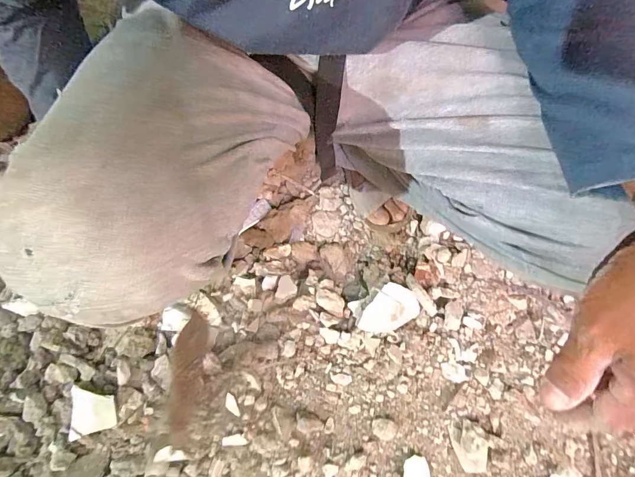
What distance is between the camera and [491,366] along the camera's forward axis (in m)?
0.497

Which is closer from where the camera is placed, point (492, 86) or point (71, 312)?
point (71, 312)

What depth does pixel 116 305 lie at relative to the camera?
0.604 ft

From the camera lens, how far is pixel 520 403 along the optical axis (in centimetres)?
48.0

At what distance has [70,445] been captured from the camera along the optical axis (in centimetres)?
48.1

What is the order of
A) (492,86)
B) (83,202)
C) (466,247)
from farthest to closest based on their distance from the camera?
(466,247) > (492,86) > (83,202)

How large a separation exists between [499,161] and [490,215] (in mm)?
41

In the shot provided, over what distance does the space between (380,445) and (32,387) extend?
488mm

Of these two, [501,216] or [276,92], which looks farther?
[276,92]

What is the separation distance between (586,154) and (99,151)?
0.276 m

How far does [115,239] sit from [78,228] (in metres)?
0.015

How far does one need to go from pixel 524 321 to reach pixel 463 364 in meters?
0.112

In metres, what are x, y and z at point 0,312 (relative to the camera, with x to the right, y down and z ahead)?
(-0.481, 0.112, 0.538)

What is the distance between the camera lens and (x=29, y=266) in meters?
0.170

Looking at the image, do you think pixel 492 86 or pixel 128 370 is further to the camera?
pixel 128 370

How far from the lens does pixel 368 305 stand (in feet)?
1.644

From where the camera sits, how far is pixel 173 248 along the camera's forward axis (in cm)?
18.0

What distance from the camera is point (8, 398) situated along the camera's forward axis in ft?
1.594

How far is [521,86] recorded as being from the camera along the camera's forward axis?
0.280 meters

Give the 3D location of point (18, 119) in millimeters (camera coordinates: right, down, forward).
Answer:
(-515, -204, 611)

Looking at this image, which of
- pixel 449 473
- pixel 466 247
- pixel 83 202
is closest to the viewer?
pixel 83 202

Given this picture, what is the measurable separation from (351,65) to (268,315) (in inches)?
13.92

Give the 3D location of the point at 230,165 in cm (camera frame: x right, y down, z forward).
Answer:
(-5.7, -4.8, 23.3)
